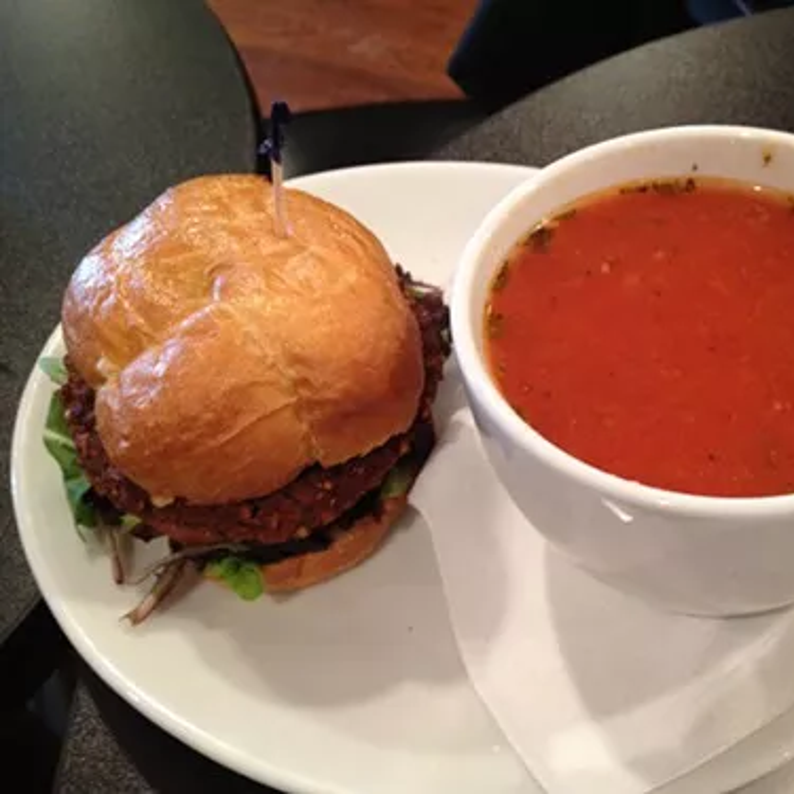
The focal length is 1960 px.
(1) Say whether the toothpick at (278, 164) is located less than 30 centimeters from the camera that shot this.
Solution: no
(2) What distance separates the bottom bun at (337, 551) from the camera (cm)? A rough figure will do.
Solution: I'd estimate 50 centimeters.
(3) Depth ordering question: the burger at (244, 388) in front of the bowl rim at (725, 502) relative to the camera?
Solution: no
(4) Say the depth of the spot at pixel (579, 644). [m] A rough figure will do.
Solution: I'd estimate 0.48 meters.
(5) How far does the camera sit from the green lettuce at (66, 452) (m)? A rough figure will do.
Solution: About 0.51 meters from the camera.
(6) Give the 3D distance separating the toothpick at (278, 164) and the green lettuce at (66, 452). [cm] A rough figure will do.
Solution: They're about 10 centimeters apart.
